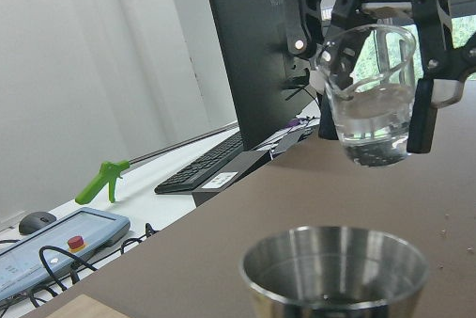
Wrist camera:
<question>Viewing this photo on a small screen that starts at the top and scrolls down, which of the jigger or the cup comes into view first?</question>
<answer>The cup.</answer>
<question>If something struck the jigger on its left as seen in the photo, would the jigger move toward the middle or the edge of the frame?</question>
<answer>The edge.</answer>
